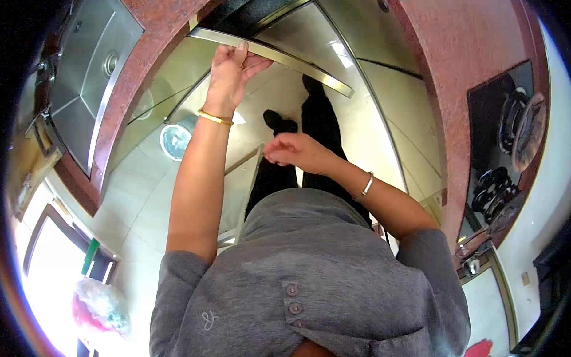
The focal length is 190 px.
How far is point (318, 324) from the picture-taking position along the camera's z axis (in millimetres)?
136

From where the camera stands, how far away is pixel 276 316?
146 millimetres

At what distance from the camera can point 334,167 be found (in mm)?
312

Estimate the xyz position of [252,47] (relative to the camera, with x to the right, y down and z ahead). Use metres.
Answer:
(-0.059, -0.219, 0.259)

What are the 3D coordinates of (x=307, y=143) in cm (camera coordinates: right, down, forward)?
(3.8, -6.2, 32.7)

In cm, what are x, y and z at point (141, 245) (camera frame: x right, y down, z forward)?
(-61.5, 27.6, 59.3)

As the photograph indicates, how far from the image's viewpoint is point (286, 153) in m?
0.338

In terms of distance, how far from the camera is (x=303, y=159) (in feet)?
1.057

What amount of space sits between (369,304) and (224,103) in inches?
12.09

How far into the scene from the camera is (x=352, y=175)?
307mm

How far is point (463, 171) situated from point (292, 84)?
3.010 ft

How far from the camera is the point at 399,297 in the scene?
0.128 metres

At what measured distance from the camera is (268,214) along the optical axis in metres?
0.362

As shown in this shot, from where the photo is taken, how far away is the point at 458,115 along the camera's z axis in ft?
0.801

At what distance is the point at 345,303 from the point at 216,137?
0.874 feet

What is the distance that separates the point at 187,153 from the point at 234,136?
1.215 meters
